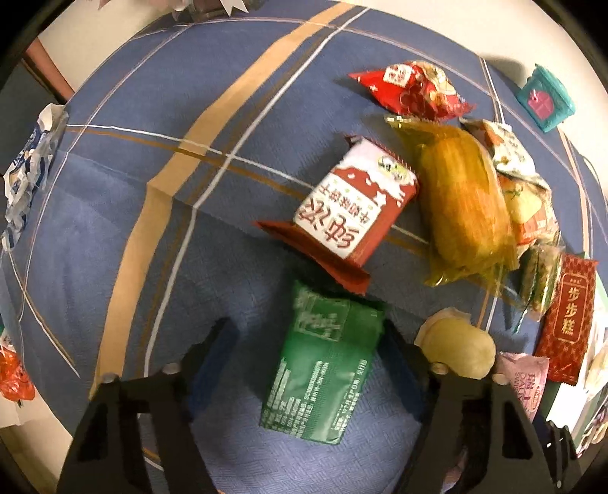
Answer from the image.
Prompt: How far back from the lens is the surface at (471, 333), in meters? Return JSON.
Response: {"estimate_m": 0.088}

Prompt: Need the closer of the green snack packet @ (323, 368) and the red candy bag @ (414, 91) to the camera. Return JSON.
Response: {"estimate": "green snack packet"}

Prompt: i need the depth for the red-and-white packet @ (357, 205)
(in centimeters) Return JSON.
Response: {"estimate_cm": 10.4}

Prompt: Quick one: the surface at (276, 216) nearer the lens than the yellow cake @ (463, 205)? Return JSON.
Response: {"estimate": false}

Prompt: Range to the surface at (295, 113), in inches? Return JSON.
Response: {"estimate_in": 5.5}

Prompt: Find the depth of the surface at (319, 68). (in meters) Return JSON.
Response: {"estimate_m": 0.148}

